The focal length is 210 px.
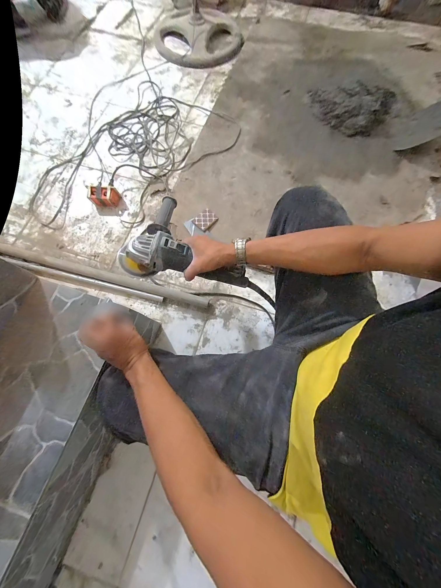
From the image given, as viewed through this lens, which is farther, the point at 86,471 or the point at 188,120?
the point at 188,120

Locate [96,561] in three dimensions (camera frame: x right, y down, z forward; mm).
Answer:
(-342, 734, 581)

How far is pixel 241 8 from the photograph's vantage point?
1265 mm

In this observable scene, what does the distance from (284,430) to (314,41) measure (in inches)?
71.45

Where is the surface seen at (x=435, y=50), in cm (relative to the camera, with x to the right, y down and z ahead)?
(115.4, -130.5, 113.3)

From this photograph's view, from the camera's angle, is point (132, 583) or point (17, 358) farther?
point (132, 583)

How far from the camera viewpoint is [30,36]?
1.06 meters

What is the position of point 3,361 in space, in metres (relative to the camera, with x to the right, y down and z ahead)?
(-0.461, 0.144, 0.449)

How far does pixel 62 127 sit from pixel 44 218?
48.5 cm

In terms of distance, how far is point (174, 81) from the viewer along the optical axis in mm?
1076

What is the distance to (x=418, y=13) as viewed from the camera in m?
1.28

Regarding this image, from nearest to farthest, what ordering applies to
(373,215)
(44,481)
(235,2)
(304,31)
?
1. (44,481)
2. (373,215)
3. (304,31)
4. (235,2)

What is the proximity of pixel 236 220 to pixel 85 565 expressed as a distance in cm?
115.3

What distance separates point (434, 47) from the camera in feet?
3.74

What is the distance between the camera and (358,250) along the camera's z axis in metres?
0.35

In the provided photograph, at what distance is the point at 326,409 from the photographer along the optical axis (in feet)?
0.83

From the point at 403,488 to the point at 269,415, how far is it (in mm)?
210

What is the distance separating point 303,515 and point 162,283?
0.69 metres

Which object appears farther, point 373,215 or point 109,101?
point 109,101

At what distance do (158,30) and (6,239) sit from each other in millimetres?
1332

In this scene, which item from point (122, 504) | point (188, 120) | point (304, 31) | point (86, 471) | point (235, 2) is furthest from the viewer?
point (235, 2)

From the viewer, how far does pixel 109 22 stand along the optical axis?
1197 millimetres

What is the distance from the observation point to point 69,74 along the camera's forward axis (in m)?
1.06
